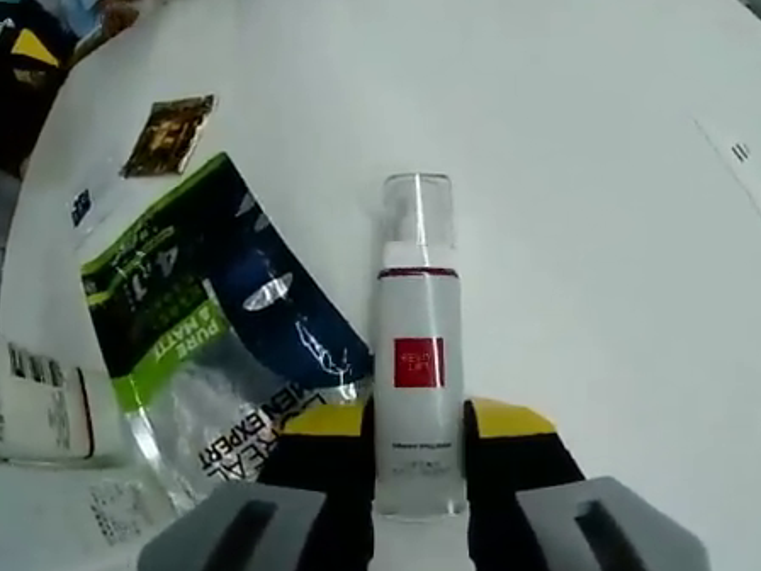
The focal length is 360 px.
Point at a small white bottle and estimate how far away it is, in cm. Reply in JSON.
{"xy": [418, 330], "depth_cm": 11.2}
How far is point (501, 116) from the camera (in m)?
0.184
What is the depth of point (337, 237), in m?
0.153
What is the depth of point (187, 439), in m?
0.109
